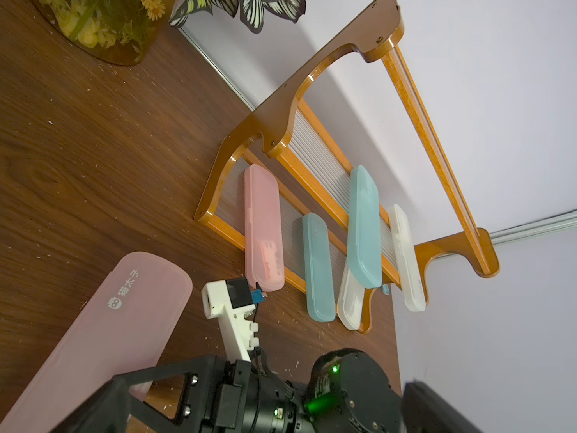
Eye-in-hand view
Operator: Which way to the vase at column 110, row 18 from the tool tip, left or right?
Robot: left
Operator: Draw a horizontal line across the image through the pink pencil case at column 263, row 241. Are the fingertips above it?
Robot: no
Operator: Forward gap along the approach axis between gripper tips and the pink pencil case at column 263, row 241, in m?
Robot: 0.325 m
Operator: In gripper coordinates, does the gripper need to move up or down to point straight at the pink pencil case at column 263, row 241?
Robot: down
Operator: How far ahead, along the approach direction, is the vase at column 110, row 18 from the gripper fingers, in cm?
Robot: 33.6 cm
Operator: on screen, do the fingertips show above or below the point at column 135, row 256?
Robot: below
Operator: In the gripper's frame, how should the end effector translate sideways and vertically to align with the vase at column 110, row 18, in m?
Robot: left by 0.197 m, up by 0.166 m
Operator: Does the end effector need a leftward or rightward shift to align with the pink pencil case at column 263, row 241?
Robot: left
